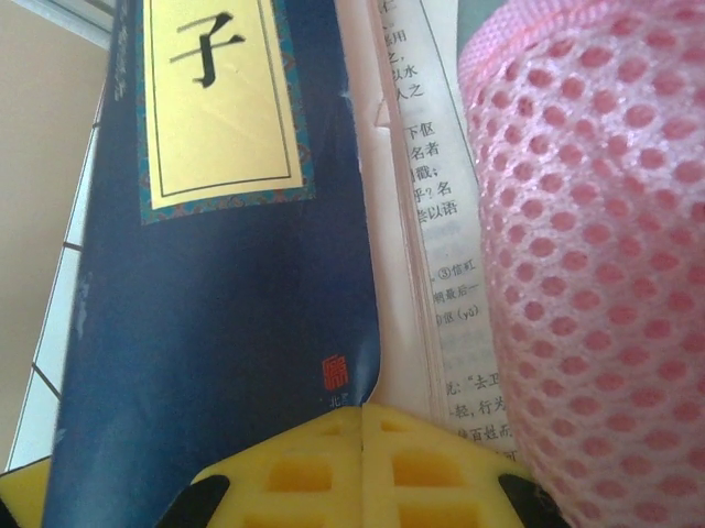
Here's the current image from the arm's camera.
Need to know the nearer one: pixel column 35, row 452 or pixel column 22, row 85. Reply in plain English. Pixel column 35, row 452, it seems.
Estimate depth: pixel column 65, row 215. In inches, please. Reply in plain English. Depth: 16.1 in.
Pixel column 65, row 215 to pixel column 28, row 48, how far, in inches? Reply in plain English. Around 5.8 in, point to point.
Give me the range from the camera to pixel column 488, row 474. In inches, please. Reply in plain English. Close to 2.5 in.
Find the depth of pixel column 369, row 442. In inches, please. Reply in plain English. Close to 2.9 in.
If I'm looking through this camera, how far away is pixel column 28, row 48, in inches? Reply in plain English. 15.1 in from the camera.
